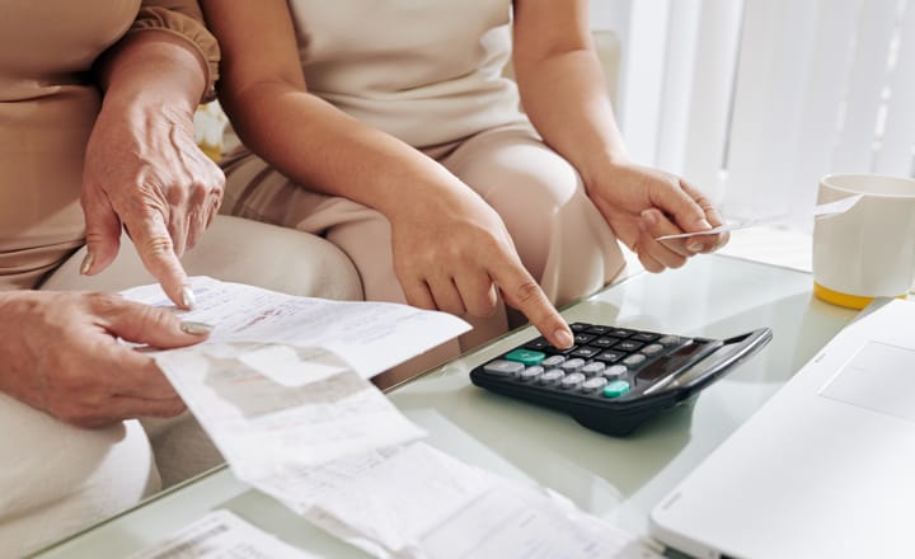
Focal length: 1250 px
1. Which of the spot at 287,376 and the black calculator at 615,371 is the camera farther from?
the black calculator at 615,371
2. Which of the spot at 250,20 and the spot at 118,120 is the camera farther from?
the spot at 250,20
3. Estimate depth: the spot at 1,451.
roughly 72 centimeters
